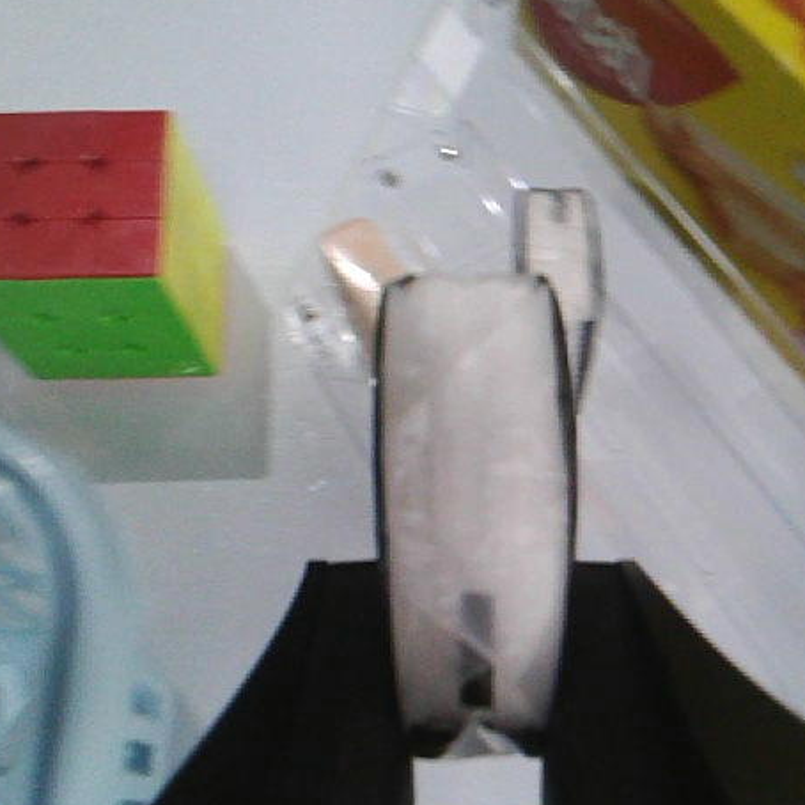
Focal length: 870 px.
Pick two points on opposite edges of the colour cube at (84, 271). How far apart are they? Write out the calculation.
Real size ≈ 12.0 cm
Opposite edges: (84, 112), (84, 376)
Size in pixels = 376 − 112 = 264 px
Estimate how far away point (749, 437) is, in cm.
42.5
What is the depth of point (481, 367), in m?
0.090
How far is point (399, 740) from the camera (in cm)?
8.1
